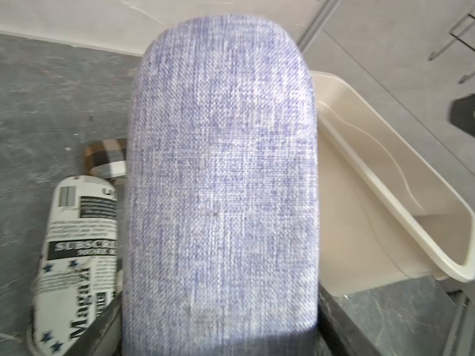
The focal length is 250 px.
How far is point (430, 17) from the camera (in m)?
0.55
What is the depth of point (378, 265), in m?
0.30
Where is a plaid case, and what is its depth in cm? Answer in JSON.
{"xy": [105, 153], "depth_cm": 30.3}
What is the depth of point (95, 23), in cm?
46.7
